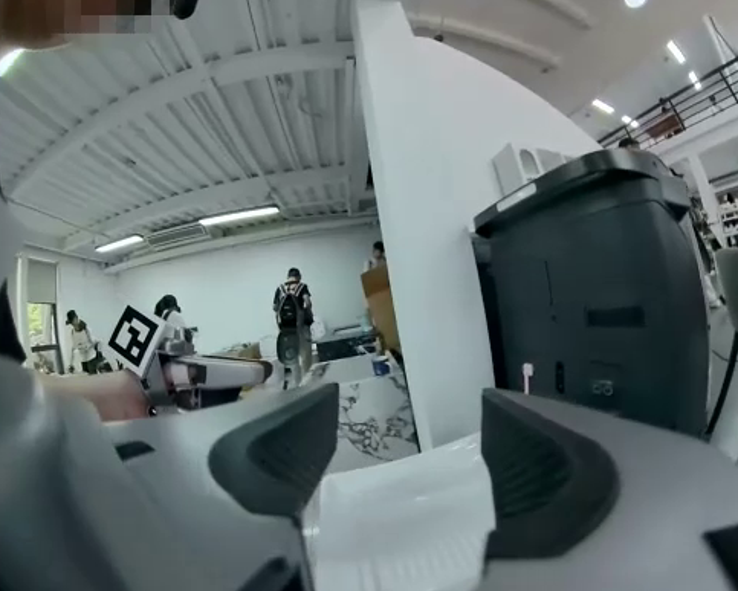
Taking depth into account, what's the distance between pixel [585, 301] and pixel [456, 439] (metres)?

Roughly 0.546 m.

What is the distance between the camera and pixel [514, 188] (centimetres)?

Roughly 147.7 cm.

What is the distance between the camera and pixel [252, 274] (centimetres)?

Roughly 383.5 cm.

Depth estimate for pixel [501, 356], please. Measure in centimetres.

Roughly 65.6 cm.

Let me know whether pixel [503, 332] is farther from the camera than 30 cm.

Yep.

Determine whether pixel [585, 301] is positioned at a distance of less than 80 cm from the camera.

Yep.

